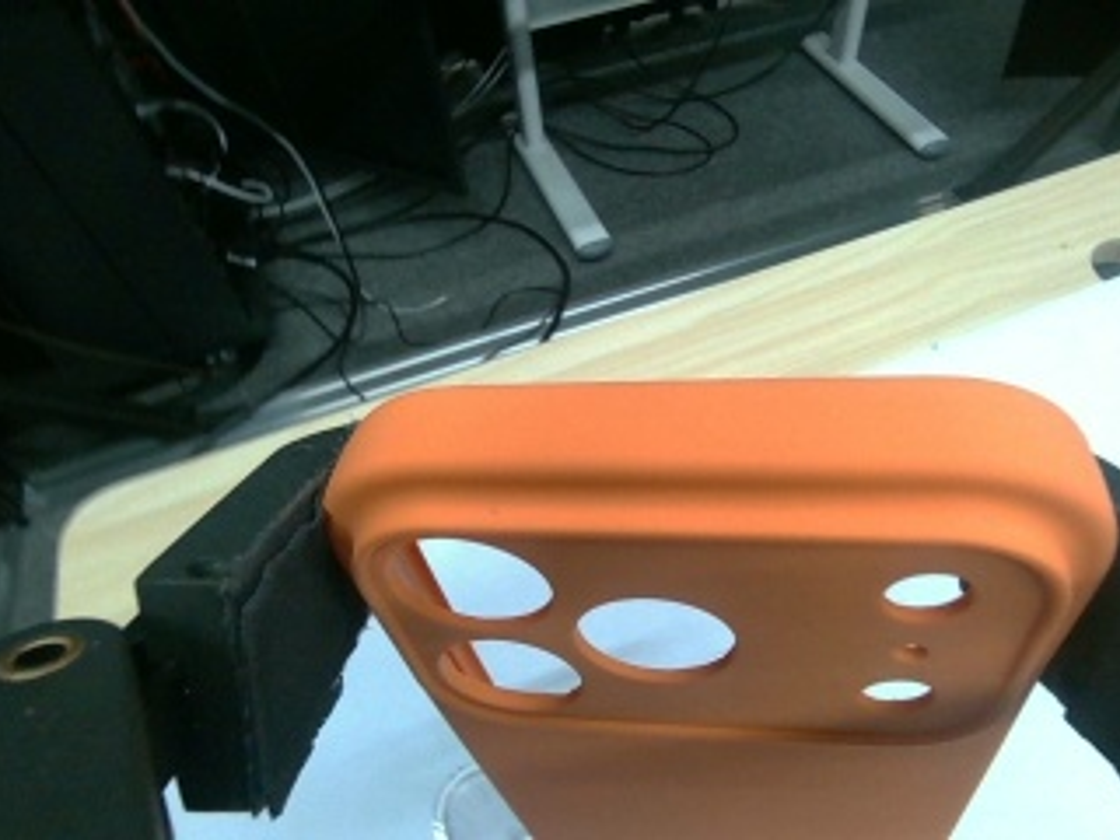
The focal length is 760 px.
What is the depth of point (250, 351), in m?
1.314
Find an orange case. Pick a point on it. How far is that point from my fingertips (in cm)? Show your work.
Where the fingertips would meet: pixel (673, 470), depth ≈ 11.4 cm
Orange case: pixel (750, 498), depth ≈ 6.6 cm
Ahead = object depth − fingertip depth = 6.6 − 11.4 = -4.8 cm
Right of the fingertips ≈ 0.3 cm
Down from the fingertips ≈ -0.1 cm
Straight-line distance = √(ahead² + right² + down²) = √((-4.8)² + 0.3² + (-0.1)²) = 4.8 cm
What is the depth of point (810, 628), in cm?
7.5
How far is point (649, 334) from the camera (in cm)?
39.8
